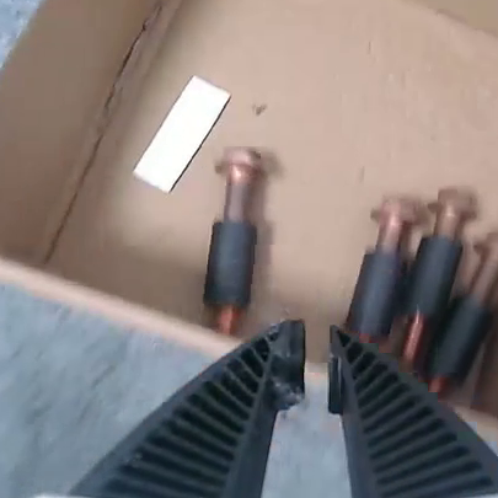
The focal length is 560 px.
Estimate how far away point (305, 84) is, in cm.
25.1
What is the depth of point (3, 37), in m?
0.236
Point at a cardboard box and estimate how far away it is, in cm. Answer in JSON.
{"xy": [58, 171], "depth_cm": 21.3}
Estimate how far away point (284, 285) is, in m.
0.233
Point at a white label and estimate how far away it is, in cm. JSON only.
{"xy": [182, 134], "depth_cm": 24.0}
